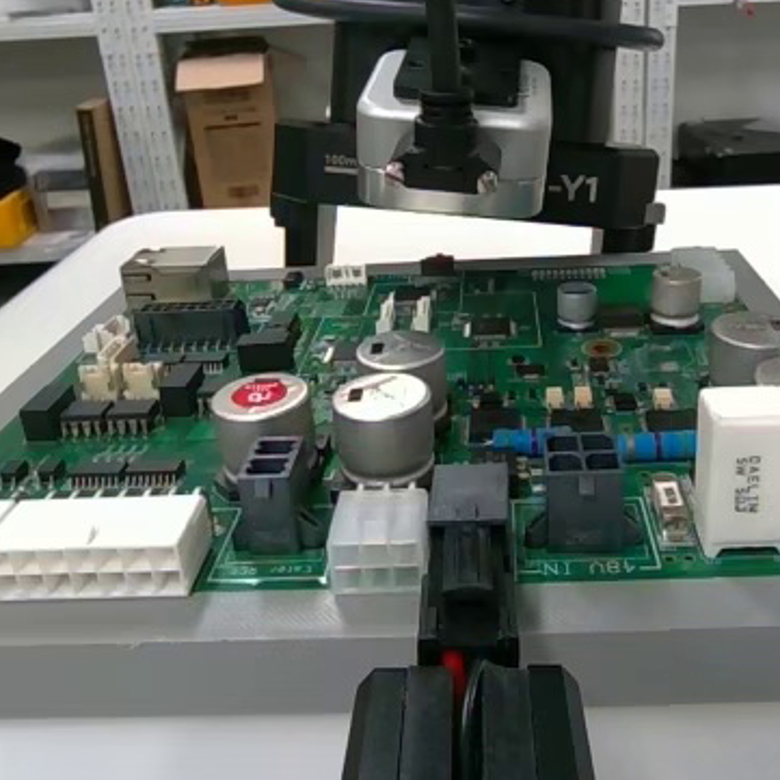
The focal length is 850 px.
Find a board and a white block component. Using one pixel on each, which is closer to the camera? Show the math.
Board: pixel (530, 353), depth ≈ 21.3 cm
White block component: pixel (750, 454), depth ≈ 12.8 cm
Depths: 12.8 < 21.3
Closer: white block component
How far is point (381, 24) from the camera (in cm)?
23.4
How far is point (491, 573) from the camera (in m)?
0.119
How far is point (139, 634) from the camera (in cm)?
12.3
